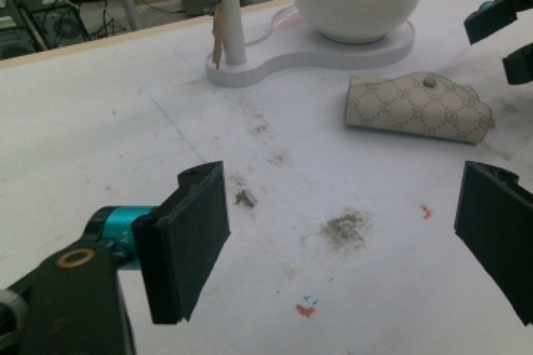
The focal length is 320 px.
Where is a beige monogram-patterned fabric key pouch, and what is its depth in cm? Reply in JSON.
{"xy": [416, 104], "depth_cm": 24.1}
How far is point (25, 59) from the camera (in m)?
0.367
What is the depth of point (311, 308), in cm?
16.0
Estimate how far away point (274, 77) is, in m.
0.314
